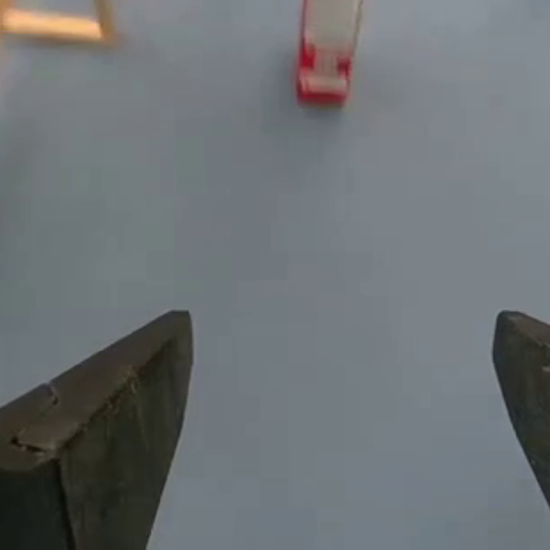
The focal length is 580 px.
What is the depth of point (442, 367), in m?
0.36
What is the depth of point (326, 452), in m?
0.32
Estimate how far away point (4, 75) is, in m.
0.46
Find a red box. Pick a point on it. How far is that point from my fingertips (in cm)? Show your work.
Where the fingertips would meet: pixel (346, 336), depth: about 11.0 cm
Red box: pixel (330, 48), depth: about 42.9 cm
Ahead = object depth - fingertip depth = 42.9 - 11.0 = 31.9 cm
Right of the fingertips: about 1.8 cm
Down from the fingertips: about -15.8 cm
Straight-line distance = sqrt(ahead^2 + right^2 + down^2) = sqrt(31.9^2 + 1.8^2 + (-15.8)^2) = 35.6 cm
